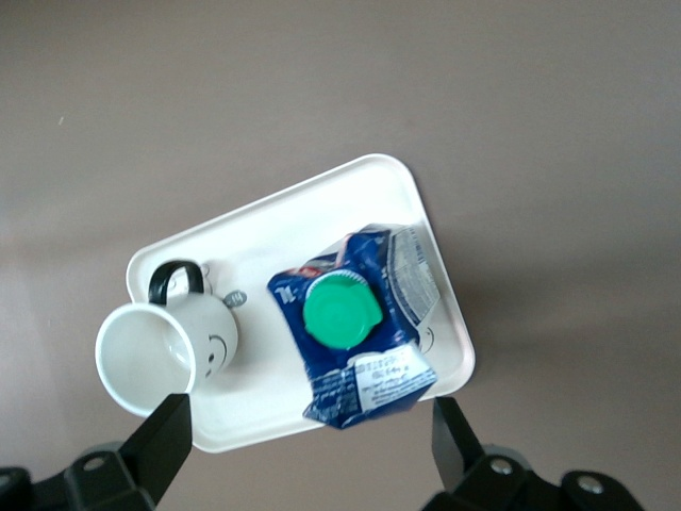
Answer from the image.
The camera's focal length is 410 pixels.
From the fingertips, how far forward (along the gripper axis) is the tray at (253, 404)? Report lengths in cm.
About 23.9 cm

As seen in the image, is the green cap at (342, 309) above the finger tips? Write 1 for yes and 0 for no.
1

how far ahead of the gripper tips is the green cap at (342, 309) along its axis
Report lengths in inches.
About 0.7 in

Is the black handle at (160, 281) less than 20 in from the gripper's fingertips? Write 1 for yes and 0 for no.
1

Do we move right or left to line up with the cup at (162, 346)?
Left

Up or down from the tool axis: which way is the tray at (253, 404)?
Down

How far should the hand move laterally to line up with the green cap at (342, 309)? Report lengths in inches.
0.4 in right

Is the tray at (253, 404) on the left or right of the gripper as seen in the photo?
Left

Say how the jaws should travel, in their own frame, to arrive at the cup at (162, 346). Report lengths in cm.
16.5 cm left, 5.6 cm down, 23.6 cm forward

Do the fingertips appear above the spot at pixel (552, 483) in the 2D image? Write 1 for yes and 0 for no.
1

